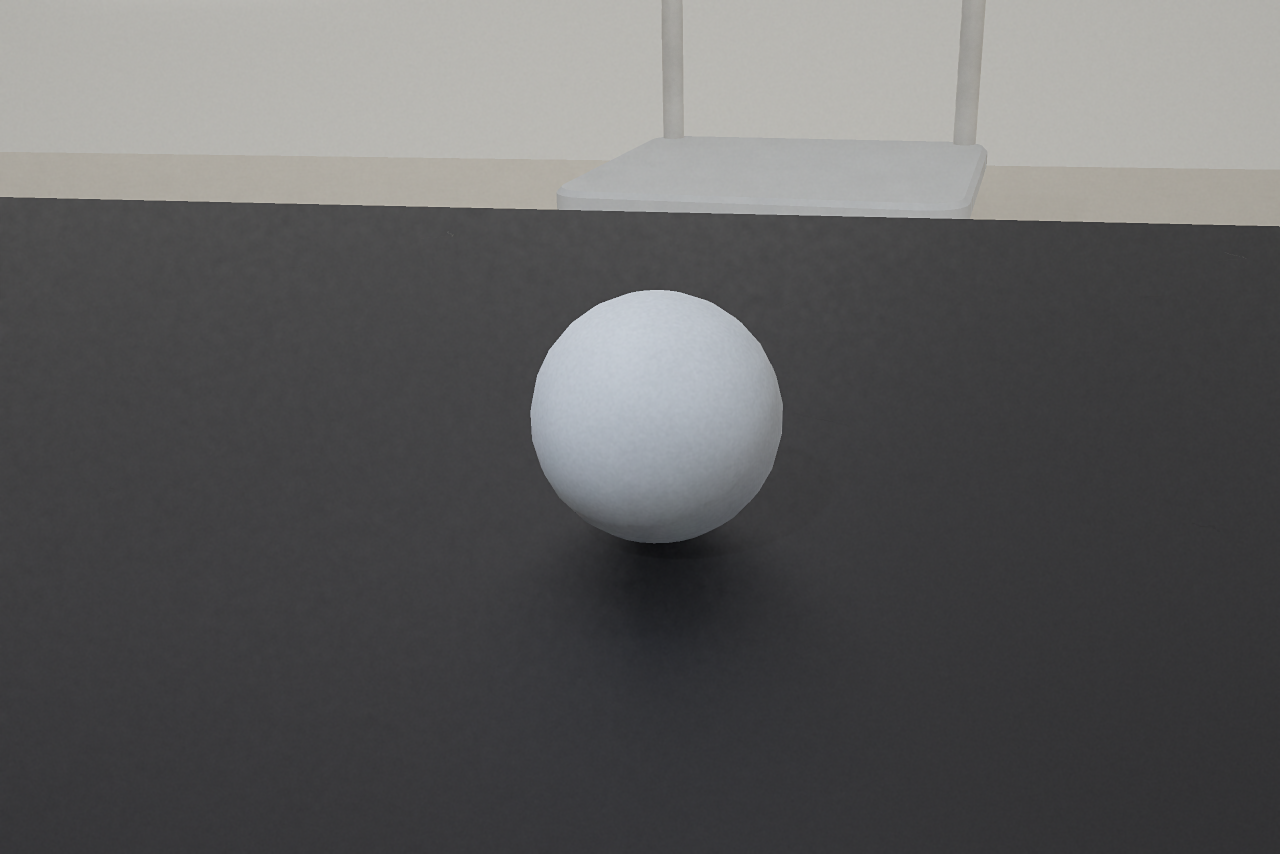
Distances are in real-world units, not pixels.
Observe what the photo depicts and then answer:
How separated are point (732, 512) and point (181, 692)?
3.48 inches

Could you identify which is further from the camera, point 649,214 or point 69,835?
point 649,214

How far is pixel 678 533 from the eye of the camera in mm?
207

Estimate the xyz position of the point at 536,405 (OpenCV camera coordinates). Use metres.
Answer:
(-0.017, -0.004, 0.208)

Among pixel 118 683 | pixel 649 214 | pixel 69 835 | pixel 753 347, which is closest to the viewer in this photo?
pixel 69 835

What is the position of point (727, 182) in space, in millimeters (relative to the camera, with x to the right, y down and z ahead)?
(95, -266, 1374)

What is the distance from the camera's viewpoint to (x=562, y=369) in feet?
0.663

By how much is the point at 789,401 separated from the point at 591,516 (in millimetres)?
90

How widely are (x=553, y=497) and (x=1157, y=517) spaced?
10.9cm

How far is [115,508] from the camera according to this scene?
237 millimetres

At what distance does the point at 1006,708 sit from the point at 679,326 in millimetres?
75

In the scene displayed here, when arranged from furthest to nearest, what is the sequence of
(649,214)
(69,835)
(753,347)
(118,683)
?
(649,214)
(753,347)
(118,683)
(69,835)

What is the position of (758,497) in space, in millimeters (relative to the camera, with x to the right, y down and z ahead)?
(22, 13, 235)

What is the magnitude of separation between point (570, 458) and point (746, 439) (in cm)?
2.8

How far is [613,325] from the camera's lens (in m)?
0.201

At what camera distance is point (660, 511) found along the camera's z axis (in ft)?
0.658

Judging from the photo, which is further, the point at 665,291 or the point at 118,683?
the point at 665,291

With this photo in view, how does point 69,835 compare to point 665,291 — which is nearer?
point 69,835

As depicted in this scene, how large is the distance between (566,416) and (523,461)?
5.7 centimetres

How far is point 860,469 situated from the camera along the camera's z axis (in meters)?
0.247

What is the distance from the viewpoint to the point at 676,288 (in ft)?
1.241

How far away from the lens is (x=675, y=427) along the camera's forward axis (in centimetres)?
19.4

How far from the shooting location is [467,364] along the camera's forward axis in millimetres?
314
